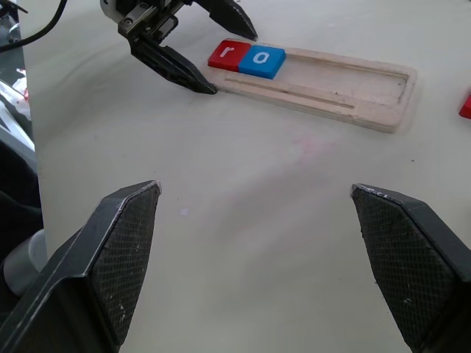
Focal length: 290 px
> For the wooden tray @ (360,92), the stationary target, which direction must the blue block @ (262,62) be moved horizontally in the image?
right
> Is the blue block @ (262,62) under 20 millimeters wide?
no
